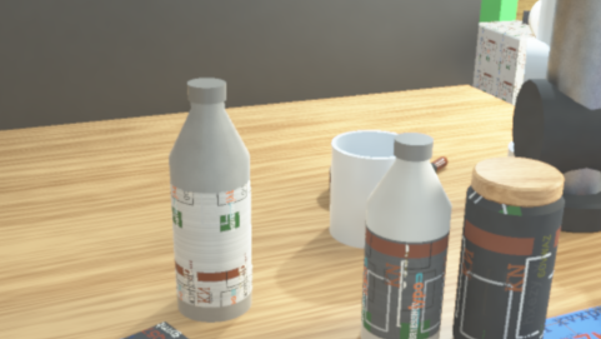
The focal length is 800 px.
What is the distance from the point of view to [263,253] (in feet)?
2.647

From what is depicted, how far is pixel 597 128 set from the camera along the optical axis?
831 mm

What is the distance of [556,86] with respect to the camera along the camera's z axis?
848 mm

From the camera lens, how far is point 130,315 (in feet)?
2.280

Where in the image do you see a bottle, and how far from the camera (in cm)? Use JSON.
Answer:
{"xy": [405, 253], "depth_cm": 60.1}

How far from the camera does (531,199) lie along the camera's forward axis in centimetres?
57.1

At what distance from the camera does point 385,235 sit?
1.979 ft

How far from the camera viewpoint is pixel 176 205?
65.9 cm

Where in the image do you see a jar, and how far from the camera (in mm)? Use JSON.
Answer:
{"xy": [507, 258], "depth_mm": 587}

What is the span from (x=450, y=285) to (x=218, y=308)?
0.221 m

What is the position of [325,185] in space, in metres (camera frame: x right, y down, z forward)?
(0.031, 0.020, 0.977)

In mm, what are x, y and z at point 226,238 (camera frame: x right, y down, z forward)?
(-60, 56, 660)

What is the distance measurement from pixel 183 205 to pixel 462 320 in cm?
24.3

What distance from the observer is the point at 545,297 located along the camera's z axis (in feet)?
2.002
